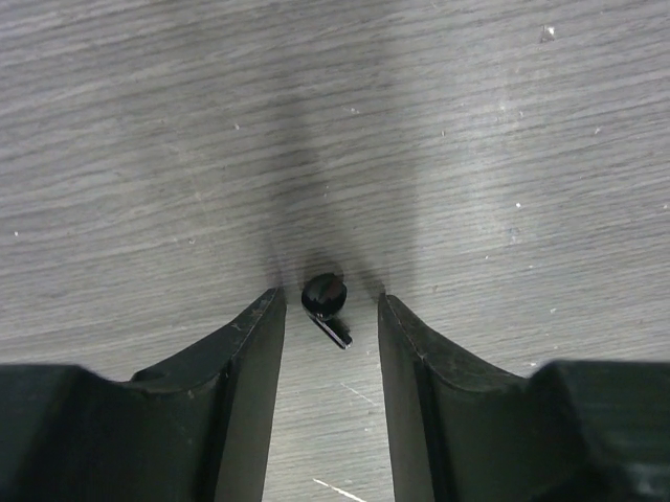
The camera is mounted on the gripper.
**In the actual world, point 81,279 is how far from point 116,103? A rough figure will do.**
6 cm

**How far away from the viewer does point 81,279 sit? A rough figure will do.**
14 cm

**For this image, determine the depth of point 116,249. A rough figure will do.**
14 cm

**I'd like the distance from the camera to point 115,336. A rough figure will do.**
16 cm

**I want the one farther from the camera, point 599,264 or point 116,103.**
point 599,264

